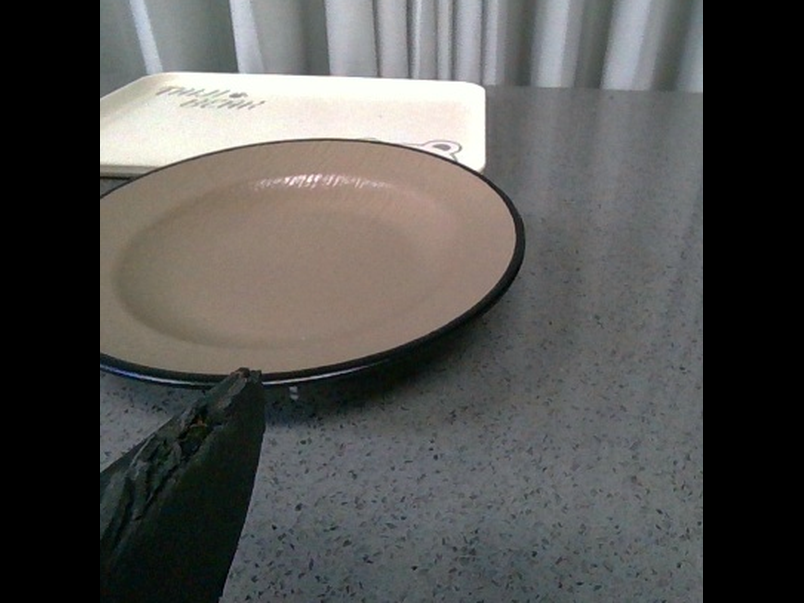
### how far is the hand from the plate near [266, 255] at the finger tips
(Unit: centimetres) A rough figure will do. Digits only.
24

